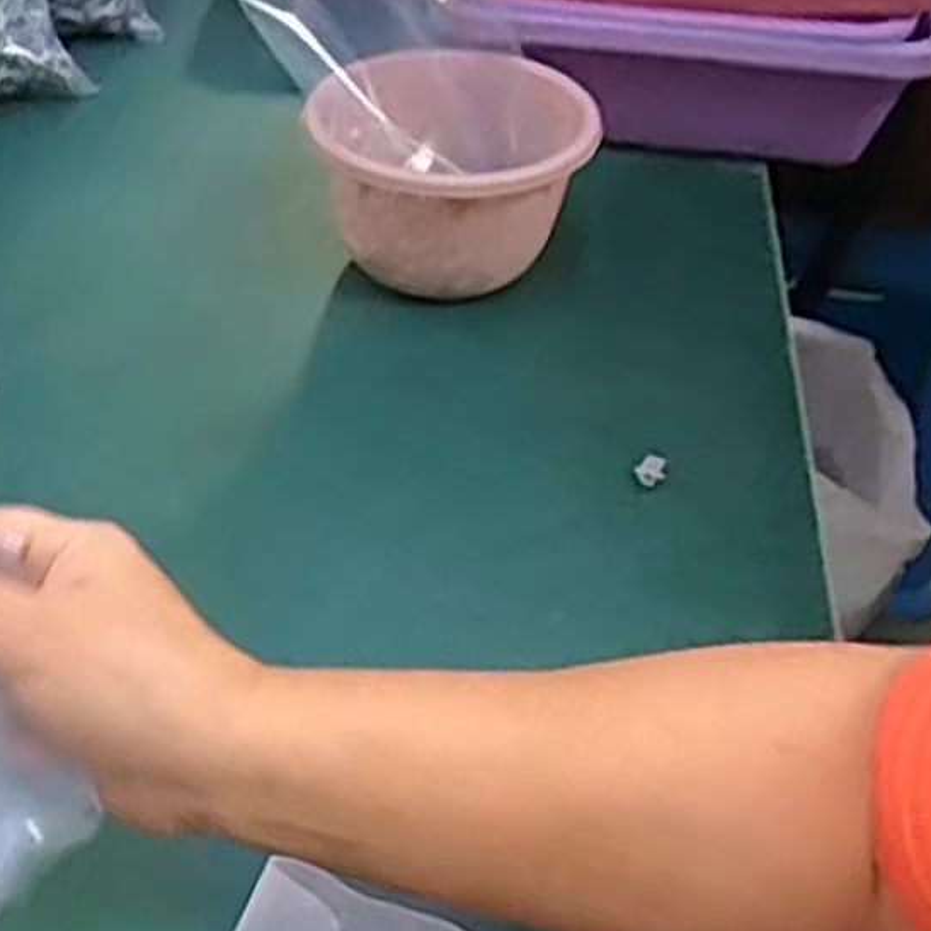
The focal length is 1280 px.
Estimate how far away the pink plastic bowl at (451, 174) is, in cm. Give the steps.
Edge pixels: (302, 125), (603, 125)
Actual size ≈ 16.2 cm
Size in pixels = 603 - 302 = 301 px
Depth = focal length · actual size / size in pixels = 1280 · 16.2 / 301 = 68.9 cm
